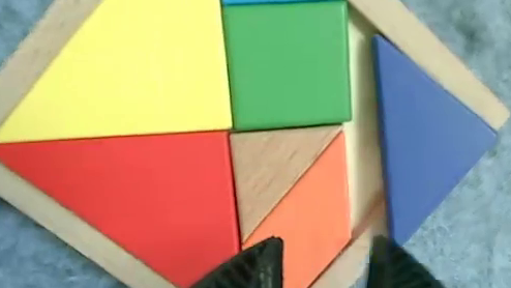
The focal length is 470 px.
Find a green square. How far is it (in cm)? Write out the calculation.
Position in the image: (288, 52)
Opposite edges: (285, 5), (290, 127)
Size in the image = sqrt((290 - 285)^2 + (127 - 5)^2) = 122 px
Real size: about 3.4 cm
Distance = focal length * real size / size in the image = 470 * 3.4 / 122 = 13.1 cm
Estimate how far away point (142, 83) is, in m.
0.13
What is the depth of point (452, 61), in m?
0.14
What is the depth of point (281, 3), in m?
0.13
